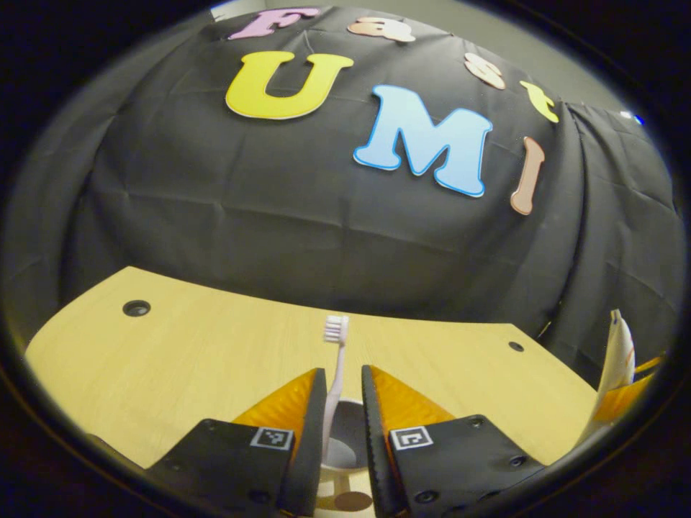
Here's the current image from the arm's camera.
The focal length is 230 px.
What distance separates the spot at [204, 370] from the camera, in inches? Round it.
9 inches

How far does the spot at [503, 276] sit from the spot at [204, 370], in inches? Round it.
36 inches

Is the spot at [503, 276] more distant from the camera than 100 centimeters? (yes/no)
no

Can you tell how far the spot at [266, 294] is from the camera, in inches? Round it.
25 inches

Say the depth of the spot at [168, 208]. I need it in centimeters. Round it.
49 centimeters

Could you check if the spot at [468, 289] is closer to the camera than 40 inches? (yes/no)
yes

